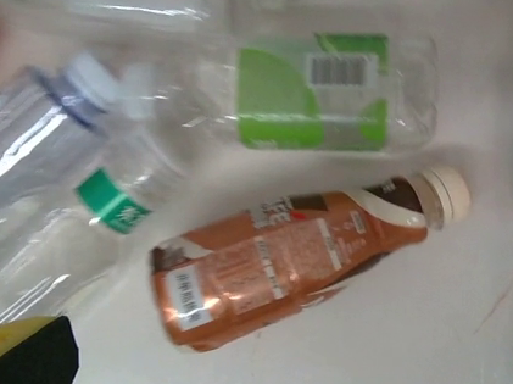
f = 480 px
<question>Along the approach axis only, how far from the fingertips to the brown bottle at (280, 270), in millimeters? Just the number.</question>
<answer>106</answer>
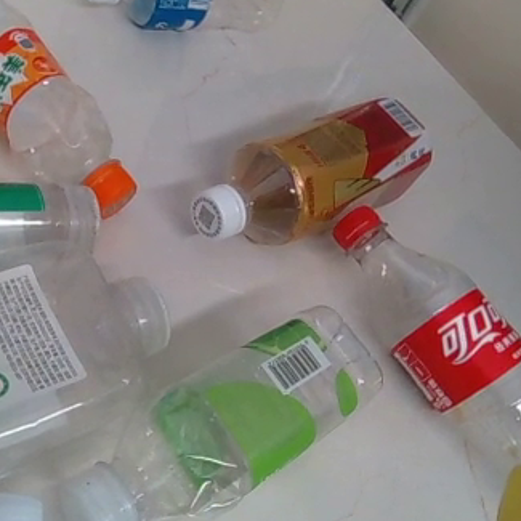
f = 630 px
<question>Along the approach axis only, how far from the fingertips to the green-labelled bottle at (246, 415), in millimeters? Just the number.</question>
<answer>143</answer>
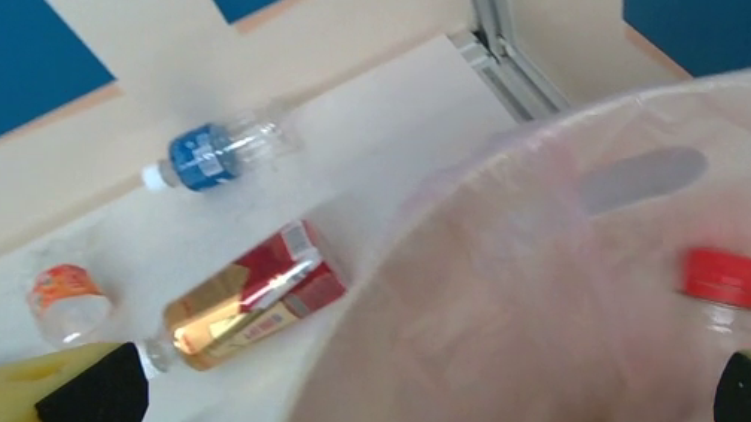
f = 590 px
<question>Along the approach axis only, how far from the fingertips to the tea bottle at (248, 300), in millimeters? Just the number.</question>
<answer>291</answer>
